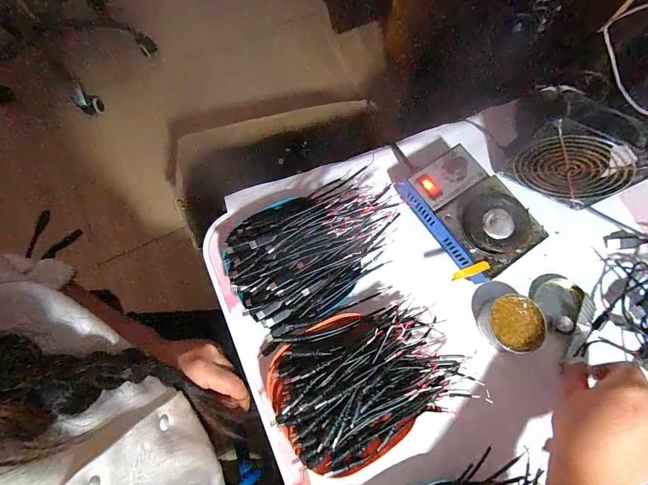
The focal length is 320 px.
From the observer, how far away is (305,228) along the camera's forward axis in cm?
34.4

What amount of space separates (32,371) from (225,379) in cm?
17.9

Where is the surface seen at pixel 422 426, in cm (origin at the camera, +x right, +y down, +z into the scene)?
(10.7, 20.0, 35.0)

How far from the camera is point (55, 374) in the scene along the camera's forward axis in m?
0.211

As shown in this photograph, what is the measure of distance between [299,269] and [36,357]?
0.215 metres

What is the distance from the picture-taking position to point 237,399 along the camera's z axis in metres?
0.354

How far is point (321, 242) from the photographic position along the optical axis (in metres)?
0.348

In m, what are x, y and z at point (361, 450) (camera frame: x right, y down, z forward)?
(0.036, 0.205, 0.317)

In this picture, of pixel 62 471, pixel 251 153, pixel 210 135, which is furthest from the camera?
pixel 251 153

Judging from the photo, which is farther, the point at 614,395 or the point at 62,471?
the point at 614,395

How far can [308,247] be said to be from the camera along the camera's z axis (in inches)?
13.68

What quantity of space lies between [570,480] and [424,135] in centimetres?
39.0

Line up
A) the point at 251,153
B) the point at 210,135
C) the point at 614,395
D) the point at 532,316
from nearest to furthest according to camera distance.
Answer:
the point at 614,395 < the point at 532,316 < the point at 210,135 < the point at 251,153

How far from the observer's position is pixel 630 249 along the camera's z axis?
1.323 feet

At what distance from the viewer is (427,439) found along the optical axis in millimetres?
344

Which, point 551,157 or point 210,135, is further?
point 210,135

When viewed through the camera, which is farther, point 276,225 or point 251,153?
point 251,153

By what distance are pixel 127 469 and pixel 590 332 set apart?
18.53 inches

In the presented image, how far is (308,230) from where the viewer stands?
0.345m

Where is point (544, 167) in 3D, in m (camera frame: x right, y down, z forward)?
(0.265, -0.090, 0.388)

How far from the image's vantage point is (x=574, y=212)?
1.376ft

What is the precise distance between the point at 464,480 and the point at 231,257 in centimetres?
31.6

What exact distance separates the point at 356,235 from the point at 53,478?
291 mm
